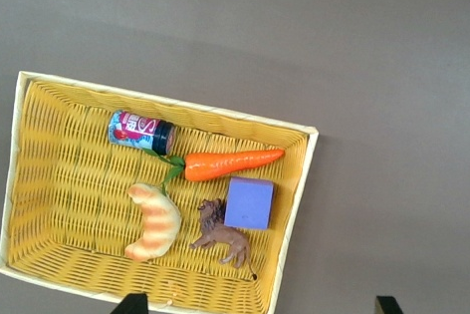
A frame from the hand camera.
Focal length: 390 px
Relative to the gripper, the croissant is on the left.
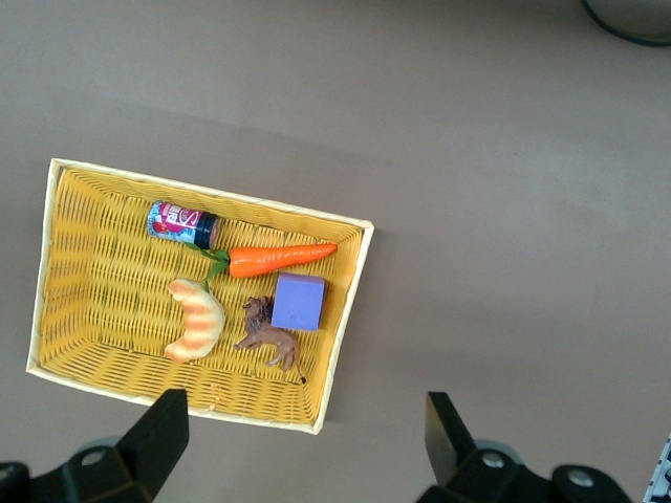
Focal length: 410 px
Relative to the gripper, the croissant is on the left.
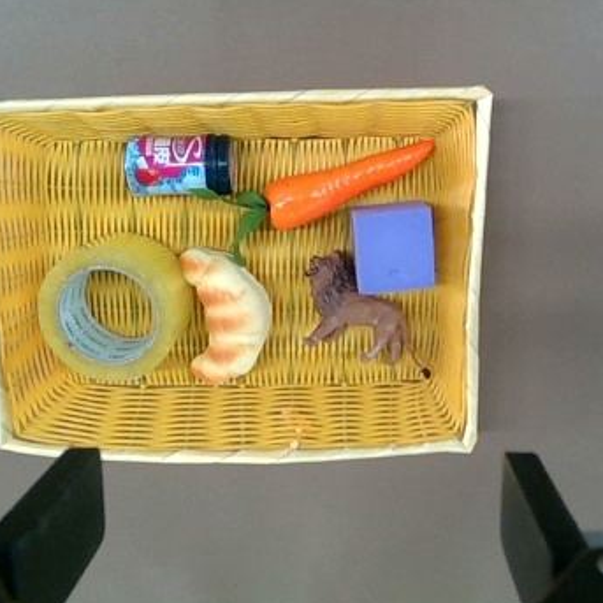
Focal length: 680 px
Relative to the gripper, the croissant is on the left.
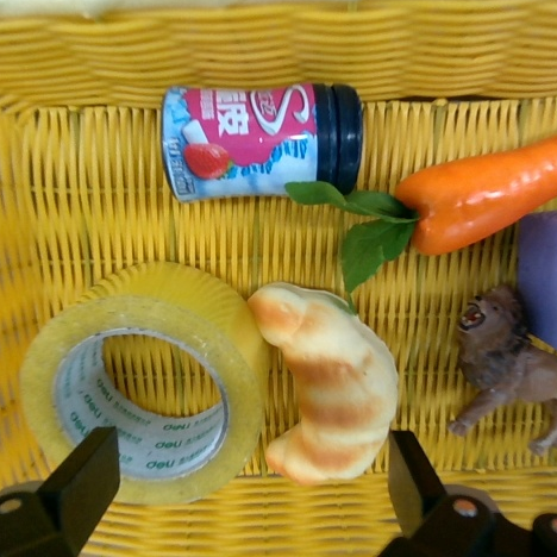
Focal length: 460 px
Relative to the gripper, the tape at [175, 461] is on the left.
